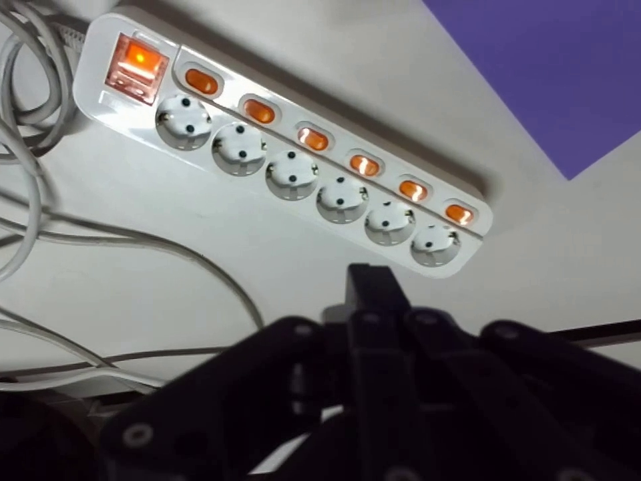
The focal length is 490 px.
Operator: Along the viewing direction, how far away is the spot at (616, 159)?
Robot: Roughly 40.4 centimetres.
Operator: Along the viewing direction, how far away is the larger orange main switch at (137, 66)?
Robot: Roughly 30.9 centimetres.
Operator: Along the viewing direction, how far away is the spot at (86, 337)?
Robot: Roughly 48.0 centimetres.
Operator: Along the viewing direction, how far away is the spot at (307, 420)?
Robot: Roughly 12.3 centimetres.
Operator: Along the viewing direction, how far away is the spot at (120, 309)?
Robot: Roughly 46.3 centimetres.
Operator: Along the viewing direction, how far away is the spot at (411, 187)?
Robot: Roughly 36.8 centimetres.
Operator: As seen in the photo, which lies farther from the camera: the spot at (160, 63) or the spot at (537, 136)?
Robot: The spot at (537, 136).
Operator: How far does the spot at (307, 420) sit from the larger orange main switch at (137, 66)?
Robot: That's roughly 27.0 centimetres.
